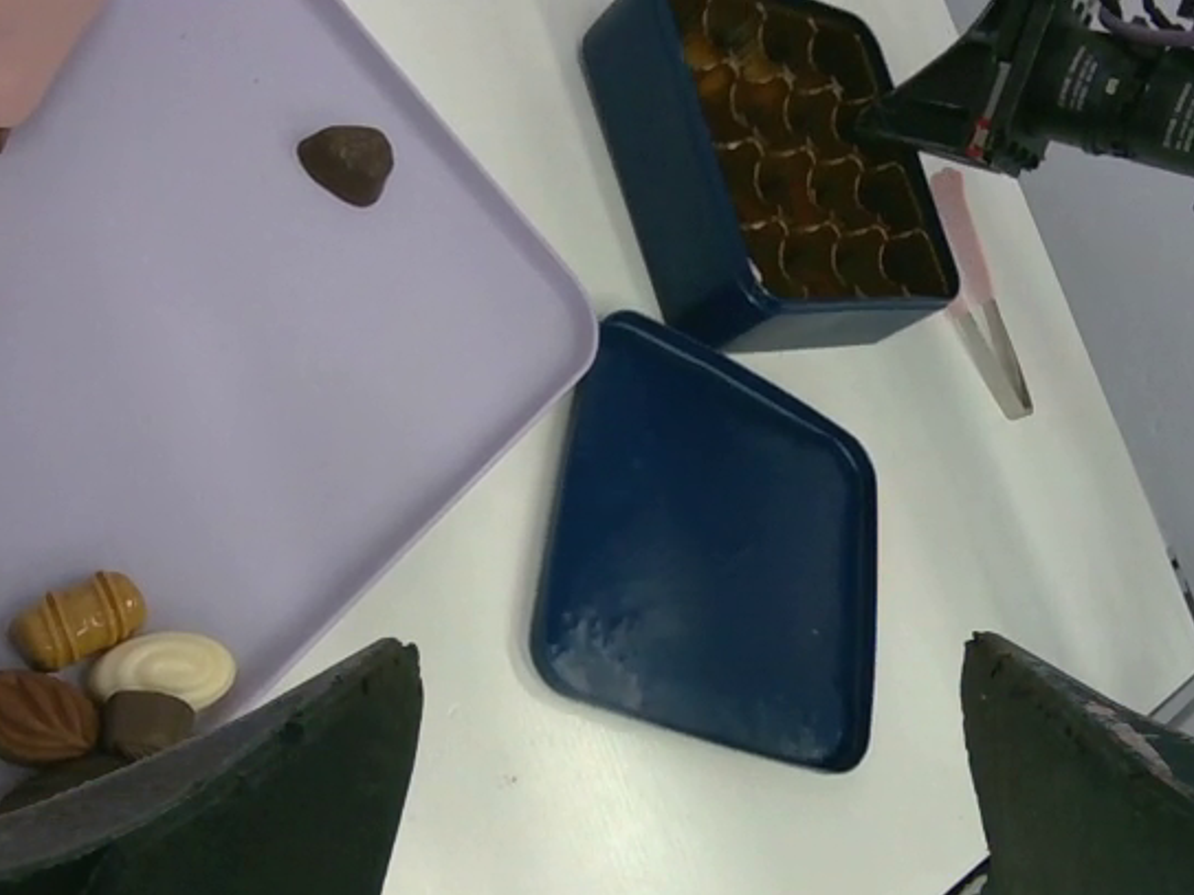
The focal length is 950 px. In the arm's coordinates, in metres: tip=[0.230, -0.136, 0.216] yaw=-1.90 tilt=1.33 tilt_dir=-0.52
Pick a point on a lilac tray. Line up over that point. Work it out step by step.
Lilac tray: pixel (267, 357)
Where the gripper would land: (299, 781)
Error right in the picture ~ -0.033 m
Error up in the picture ~ 0.143 m
Picture right, in the arm's axes = (cos(yaw), sin(yaw)) = (cos(-1.90), sin(-1.90)) = (-0.323, -0.946)
Picture up, in the arm's axes = (-sin(yaw), cos(yaw)) = (0.946, -0.323)
Move = error right * picture right + error up * picture up = -0.033 * (-0.323, -0.946) + 0.143 * (0.946, -0.323) = (0.146, -0.015) m
New position = tip + move = (0.230, -0.136) + (0.146, -0.015) = (0.376, -0.151) m
Length of the move = sqrt(0.146**2 + (-0.015)**2) = 0.147 m
Lined up before moving (within 0.02 m)? 0.147 >= 0.02, so no
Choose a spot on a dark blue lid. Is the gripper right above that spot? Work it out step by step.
Dark blue lid: pixel (706, 608)
Where the gripper would land: (299, 781)
Error right in the picture ~ 0.169 m
Error up in the picture ~ 0.088 m
Picture right, in the arm's axes = (cos(yaw), sin(yaw)) = (cos(-1.90), sin(-1.90)) = (-0.323, -0.946)
Picture up, in the arm's axes = (-sin(yaw), cos(yaw)) = (0.946, -0.323)
Move = error right * picture right + error up * picture up = 0.169 * (-0.323, -0.946) + 0.088 * (0.946, -0.323) = (0.029, -0.188) m
New position = tip + move = (0.230, -0.136) + (0.029, -0.188) = (0.259, -0.324) m
Length of the move = sqrt(0.029**2 + (-0.188)**2) = 0.190 m
Lined up (within 0.02 m)? 0.190 >= 0.02, so no
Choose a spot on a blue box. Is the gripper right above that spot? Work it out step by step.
Blue box: pixel (720, 302)
Where the gripper would land: (299, 781)
Error right in the picture ~ 0.149 m
Error up in the picture ~ 0.224 m
Picture right, in the arm's axes = (cos(yaw), sin(yaw)) = (cos(-1.90), sin(-1.90)) = (-0.323, -0.946)
Picture up, in the arm's axes = (-sin(yaw), cos(yaw)) = (0.946, -0.323)
Move = error right * picture right + error up * picture up = 0.149 * (-0.323, -0.946) + 0.224 * (0.946, -0.323) = (0.164, -0.213) m
New position = tip + move = (0.230, -0.136) + (0.164, -0.213) = (0.394, -0.349) m
Length of the move = sqrt(0.164**2 + (-0.213)**2) = 0.269 m
Lined up (within 0.02 m)? 0.269 >= 0.02, so no
